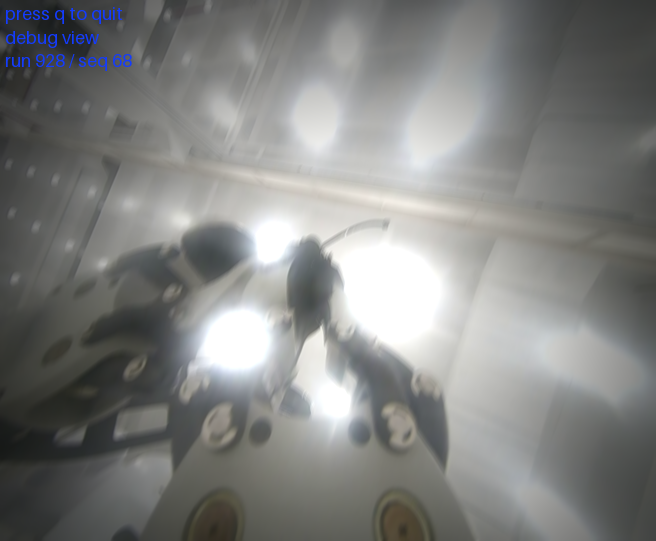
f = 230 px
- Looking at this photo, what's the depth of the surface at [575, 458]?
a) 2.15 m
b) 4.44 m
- b
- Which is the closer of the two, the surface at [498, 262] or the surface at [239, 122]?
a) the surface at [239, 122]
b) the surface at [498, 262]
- b
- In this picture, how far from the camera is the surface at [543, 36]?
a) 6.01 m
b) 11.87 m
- a
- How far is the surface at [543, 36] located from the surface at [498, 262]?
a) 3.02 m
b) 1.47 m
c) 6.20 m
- c
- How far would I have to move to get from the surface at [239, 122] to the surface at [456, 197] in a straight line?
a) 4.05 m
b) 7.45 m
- b
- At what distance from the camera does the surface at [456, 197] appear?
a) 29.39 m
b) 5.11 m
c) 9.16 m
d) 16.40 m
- b
